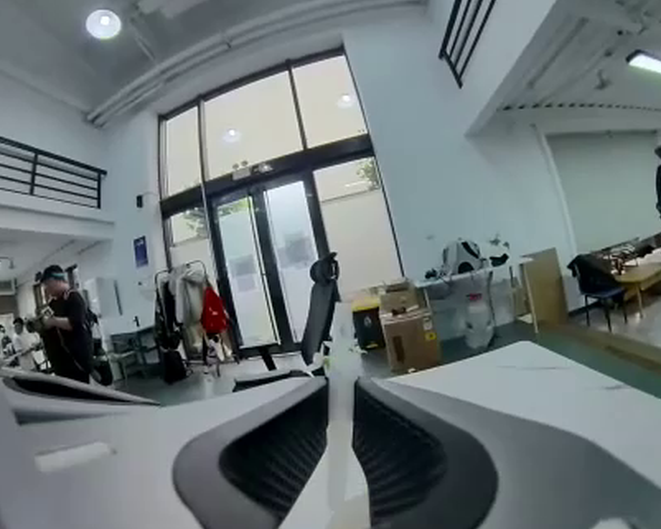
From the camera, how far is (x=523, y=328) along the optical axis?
2.168 metres

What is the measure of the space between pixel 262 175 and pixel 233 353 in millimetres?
2575

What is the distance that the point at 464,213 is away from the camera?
2696 millimetres

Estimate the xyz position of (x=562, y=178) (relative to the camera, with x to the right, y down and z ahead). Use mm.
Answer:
(3042, -1113, 2408)

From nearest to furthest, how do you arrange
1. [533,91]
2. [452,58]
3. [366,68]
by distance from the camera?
1. [533,91]
2. [452,58]
3. [366,68]

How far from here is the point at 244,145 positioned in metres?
3.467

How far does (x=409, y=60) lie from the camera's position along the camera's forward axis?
2.742m

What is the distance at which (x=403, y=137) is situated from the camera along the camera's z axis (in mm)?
2818

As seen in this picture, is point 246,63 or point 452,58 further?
point 246,63

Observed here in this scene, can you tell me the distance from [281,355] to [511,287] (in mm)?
3062

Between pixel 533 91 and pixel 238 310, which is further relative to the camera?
pixel 238 310

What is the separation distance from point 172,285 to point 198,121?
2.726m

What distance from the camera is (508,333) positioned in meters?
2.168

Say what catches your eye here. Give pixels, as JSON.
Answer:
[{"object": "thin translucent straw", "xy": [342, 472]}]

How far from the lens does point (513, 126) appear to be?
2505mm

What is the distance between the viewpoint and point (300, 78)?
333.1 centimetres

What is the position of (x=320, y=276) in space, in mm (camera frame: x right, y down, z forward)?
(-56, 65, 1388)

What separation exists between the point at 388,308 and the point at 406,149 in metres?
1.944
